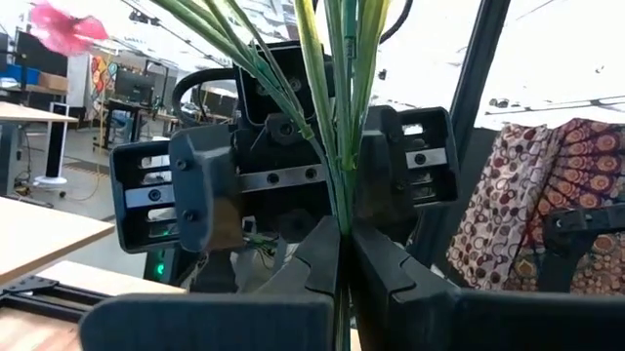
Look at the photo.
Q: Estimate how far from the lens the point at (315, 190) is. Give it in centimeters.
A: 16.8 centimeters
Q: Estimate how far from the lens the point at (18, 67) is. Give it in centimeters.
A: 349.0 centimeters
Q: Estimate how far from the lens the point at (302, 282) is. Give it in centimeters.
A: 6.3 centimeters
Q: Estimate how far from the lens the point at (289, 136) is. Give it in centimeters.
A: 16.4 centimeters
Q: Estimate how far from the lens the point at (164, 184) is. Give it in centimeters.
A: 16.6 centimeters
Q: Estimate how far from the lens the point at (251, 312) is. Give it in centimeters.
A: 3.5 centimeters
